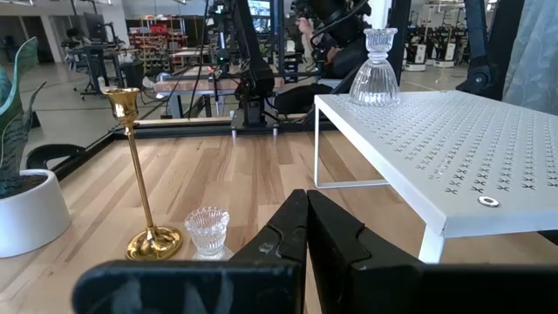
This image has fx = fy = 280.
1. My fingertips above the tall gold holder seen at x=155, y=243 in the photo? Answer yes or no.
Yes.
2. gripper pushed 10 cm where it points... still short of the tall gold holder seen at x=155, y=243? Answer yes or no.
Yes.
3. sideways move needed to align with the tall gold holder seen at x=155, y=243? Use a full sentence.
The left/right displacement of the tall gold holder seen at x=155, y=243 relative to the tool tip is 16.3 cm to the left.
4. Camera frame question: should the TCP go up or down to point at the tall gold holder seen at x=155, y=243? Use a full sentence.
In the gripper's camera frame, the direction toward the tall gold holder seen at x=155, y=243 is down.
